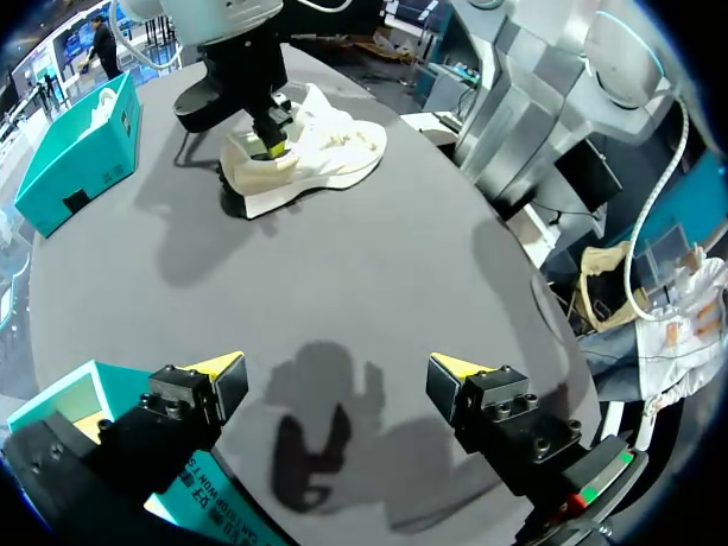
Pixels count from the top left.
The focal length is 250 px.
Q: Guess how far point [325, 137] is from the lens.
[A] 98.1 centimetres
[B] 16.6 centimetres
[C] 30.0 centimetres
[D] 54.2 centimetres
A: C
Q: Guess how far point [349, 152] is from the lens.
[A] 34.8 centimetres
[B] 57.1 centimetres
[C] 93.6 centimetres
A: A
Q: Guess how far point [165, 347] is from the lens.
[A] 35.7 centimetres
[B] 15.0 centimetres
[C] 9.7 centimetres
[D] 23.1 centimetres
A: D
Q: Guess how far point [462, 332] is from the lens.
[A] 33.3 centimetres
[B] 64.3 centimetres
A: A
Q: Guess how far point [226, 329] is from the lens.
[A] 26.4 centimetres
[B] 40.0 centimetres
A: A
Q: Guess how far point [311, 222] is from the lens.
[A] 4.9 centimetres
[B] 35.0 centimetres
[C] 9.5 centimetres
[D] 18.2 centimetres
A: B
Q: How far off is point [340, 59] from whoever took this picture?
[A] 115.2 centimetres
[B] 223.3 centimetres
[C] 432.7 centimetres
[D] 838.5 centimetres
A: B
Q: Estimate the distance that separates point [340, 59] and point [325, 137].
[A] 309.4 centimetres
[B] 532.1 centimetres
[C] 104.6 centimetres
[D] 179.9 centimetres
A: A
